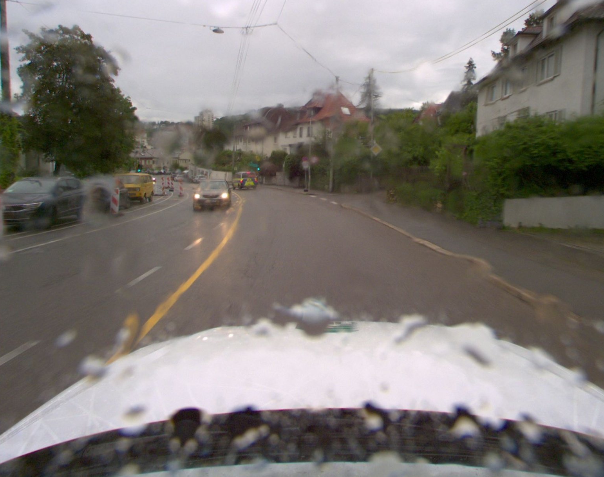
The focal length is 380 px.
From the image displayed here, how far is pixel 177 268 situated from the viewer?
6771 mm

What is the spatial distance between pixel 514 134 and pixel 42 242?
12257 mm

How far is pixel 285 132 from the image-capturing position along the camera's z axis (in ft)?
192

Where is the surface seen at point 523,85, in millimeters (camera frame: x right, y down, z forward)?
(12590, -8505, 19894)

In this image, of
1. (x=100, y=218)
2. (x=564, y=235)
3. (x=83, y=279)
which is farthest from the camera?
(x=100, y=218)

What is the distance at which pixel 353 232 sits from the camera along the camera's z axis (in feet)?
34.0

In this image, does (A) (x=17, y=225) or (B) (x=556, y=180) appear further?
(B) (x=556, y=180)

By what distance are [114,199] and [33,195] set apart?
7.48 meters

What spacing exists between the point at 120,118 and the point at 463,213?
112 feet

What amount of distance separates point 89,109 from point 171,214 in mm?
25783

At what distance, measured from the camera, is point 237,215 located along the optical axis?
15.4 metres

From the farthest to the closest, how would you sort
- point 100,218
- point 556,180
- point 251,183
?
1. point 251,183
2. point 100,218
3. point 556,180

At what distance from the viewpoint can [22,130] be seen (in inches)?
657

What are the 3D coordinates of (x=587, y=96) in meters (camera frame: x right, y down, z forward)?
(11.45, -5.55, 13.92)

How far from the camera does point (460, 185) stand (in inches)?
505

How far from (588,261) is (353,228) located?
6.05m

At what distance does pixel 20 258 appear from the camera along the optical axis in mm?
7796

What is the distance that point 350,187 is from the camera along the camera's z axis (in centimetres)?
2916

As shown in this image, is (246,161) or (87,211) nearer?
(87,211)

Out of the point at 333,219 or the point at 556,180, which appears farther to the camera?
the point at 333,219

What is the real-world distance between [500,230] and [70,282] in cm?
922

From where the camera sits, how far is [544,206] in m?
9.80

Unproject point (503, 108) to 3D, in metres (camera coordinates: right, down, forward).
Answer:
(12.81, -8.07, 22.50)
